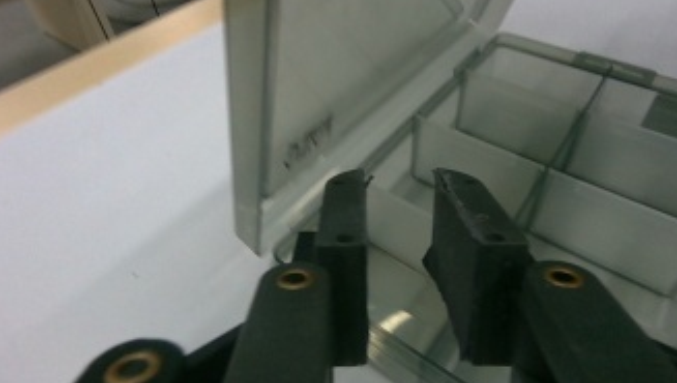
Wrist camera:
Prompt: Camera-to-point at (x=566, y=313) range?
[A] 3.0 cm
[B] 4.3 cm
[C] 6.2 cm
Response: C

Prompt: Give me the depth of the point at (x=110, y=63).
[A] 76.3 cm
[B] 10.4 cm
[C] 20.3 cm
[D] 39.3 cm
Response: D

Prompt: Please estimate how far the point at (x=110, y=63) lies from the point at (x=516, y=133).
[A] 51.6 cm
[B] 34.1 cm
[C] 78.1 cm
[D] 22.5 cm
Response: B

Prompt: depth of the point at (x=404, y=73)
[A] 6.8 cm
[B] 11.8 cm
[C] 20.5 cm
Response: C

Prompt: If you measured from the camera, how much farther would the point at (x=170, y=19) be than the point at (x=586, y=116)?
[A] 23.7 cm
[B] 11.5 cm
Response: A

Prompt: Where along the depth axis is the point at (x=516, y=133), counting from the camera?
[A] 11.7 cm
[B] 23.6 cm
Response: B

